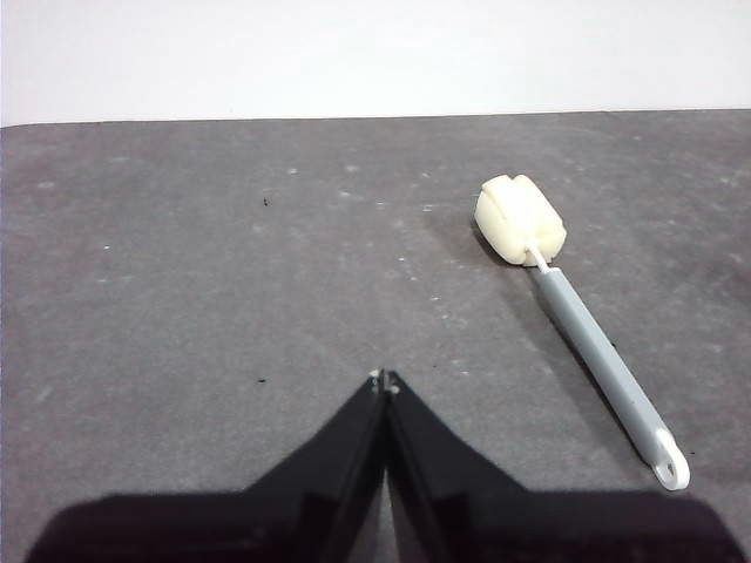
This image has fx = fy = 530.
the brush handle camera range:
262 mm
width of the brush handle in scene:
18 mm
